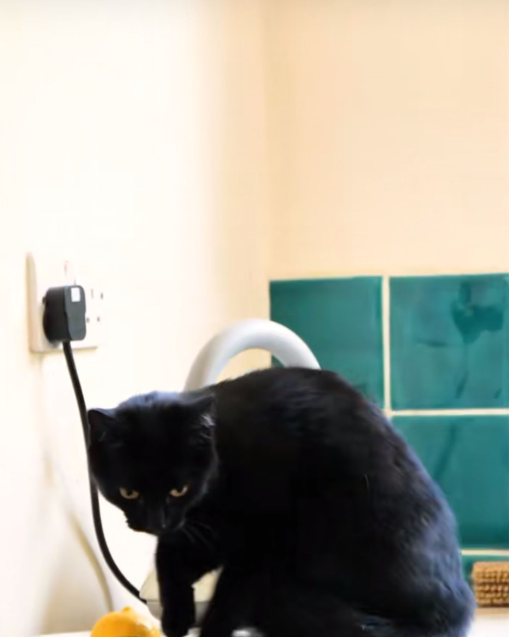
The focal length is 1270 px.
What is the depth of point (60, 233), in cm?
117.6
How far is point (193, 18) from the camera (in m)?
1.51
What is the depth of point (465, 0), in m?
1.72
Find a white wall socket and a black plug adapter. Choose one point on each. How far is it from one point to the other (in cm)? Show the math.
White wall socket: at (56, 277), depth ≈ 115.7 cm
Black plug adapter: at (65, 314), depth ≈ 114.3 cm
Difference in the image plane ≈ 3.5 cm
Depth difference = 115.7 - 114.3 = 1.4 cm
Total distance = √(difference in the image plane² + depth difference²) = √(3.5² + 1.4²) = 3.8 cm
